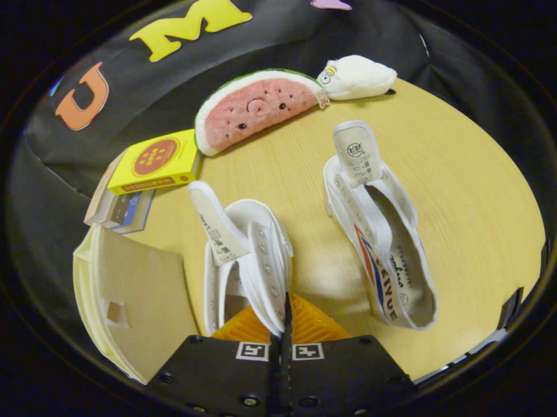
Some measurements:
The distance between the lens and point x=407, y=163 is 9in.
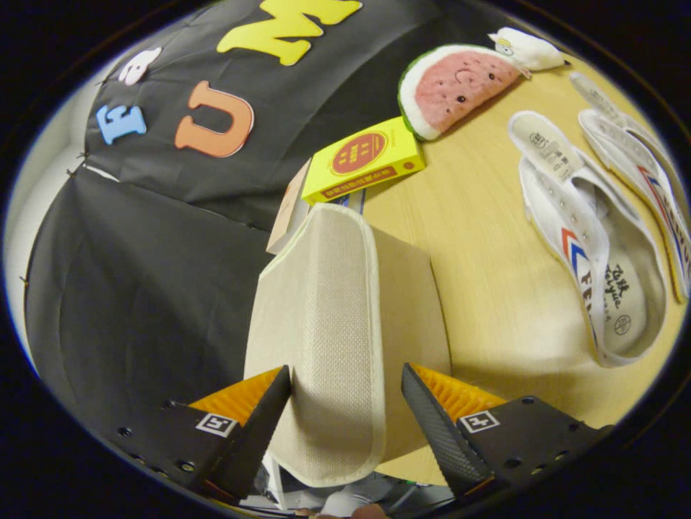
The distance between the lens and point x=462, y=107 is 10in.
